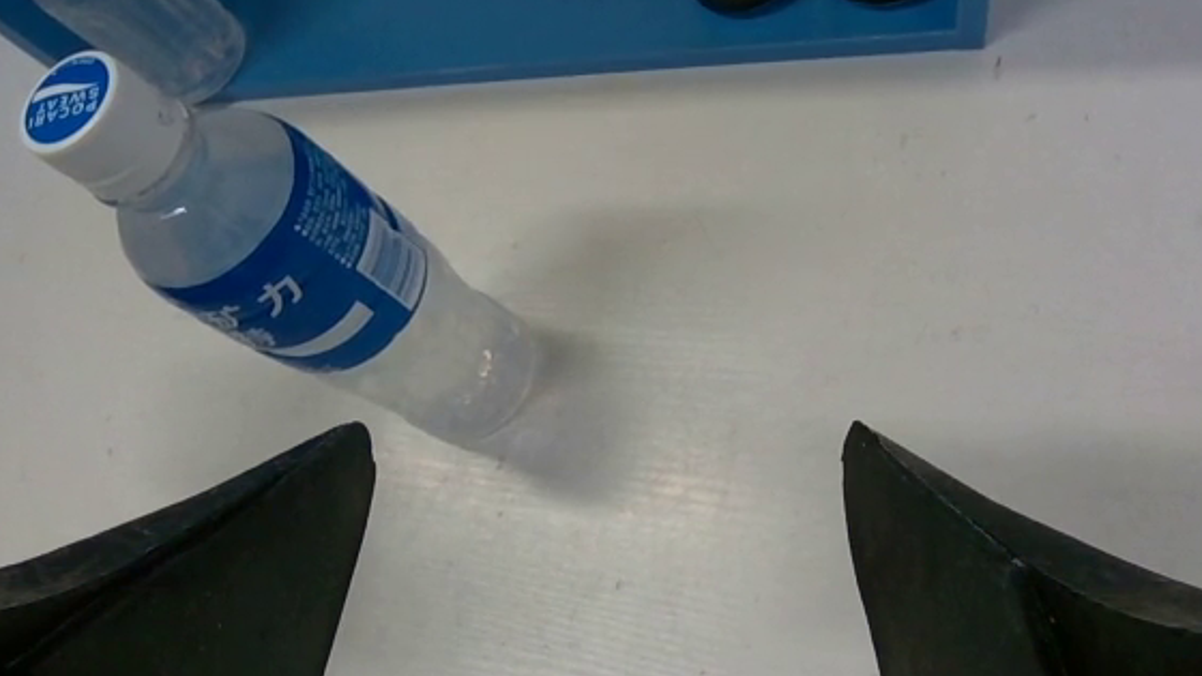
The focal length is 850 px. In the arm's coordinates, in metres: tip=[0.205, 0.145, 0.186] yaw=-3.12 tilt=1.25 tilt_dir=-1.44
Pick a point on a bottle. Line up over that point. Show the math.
Bottle: at (245, 226)
Where the gripper would land: (777, 563)
Gap right in the picture: about -0.109 m
Gap up in the picture: about 0.072 m
Picture right, in the arm's axes = (cos(yaw), sin(yaw)) = (cos(-3.12), sin(-3.12)) = (-1.000, -0.022)
Picture up, in the arm's axes = (-sin(yaw), cos(yaw)) = (0.022, -1.000)
Move = gap right * picture right + gap up * picture up = -0.109 * (-1.000, -0.022) + 0.072 * (0.022, -1.000) = (0.111, -0.070) m
Goal = tip + move = (0.205, 0.145) + (0.111, -0.070) = (0.316, 0.075) m
Distance to move = sqrt(0.111^2 + (-0.070)^2) = 0.131 m
Already lined up (within 0.02 m)? 0.131 >= 0.02, so no
